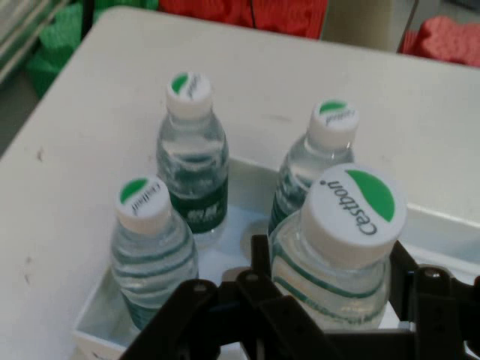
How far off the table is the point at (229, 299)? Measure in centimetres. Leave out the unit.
27.5
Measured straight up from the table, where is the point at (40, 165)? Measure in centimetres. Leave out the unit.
0.0
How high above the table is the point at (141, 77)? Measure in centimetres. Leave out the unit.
0.0
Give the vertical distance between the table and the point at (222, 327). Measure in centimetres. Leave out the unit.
27.5
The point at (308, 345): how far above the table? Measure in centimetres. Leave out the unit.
30.9
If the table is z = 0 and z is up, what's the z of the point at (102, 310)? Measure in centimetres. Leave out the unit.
5.4
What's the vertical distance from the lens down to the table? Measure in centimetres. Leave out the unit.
40.5
